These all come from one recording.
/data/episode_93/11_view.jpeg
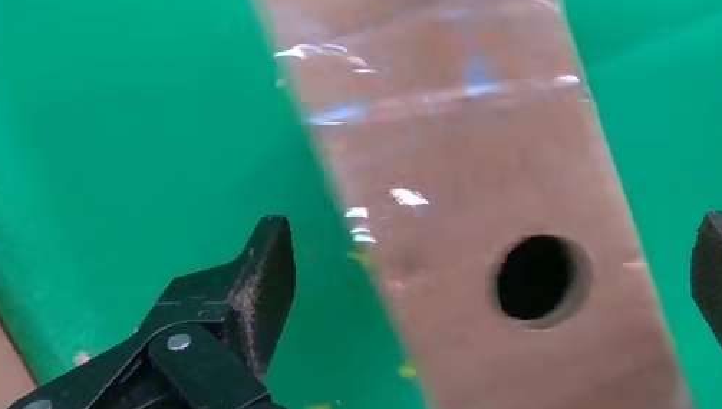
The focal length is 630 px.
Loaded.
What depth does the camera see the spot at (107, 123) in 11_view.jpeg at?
37.1 centimeters

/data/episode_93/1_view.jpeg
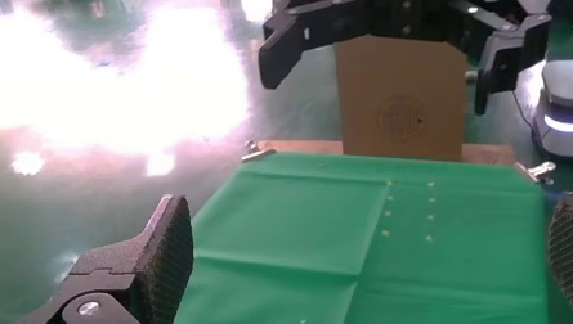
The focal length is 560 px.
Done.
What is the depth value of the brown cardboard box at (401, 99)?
192.2 centimeters

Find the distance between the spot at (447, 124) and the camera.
194.7 centimeters

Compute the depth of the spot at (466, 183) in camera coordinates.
106.8 centimeters

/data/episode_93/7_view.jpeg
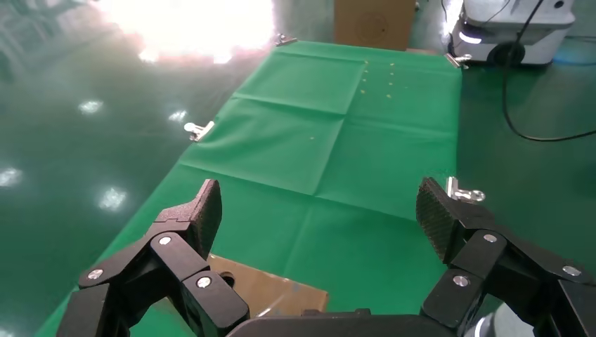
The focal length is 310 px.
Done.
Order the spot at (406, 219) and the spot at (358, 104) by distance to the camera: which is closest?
the spot at (406, 219)

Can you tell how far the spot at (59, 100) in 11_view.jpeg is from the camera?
36.8 centimeters

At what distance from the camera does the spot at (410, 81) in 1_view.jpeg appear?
188.5 centimeters

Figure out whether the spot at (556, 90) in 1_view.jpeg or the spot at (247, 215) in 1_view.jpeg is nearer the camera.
the spot at (247, 215) in 1_view.jpeg

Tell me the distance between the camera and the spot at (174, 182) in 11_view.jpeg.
37.8 centimeters

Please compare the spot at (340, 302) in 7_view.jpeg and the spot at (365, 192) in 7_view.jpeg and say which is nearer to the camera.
the spot at (340, 302) in 7_view.jpeg

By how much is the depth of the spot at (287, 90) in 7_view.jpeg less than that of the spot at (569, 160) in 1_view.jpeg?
148.5 centimeters

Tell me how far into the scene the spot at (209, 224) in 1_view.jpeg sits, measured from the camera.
102.3 centimeters

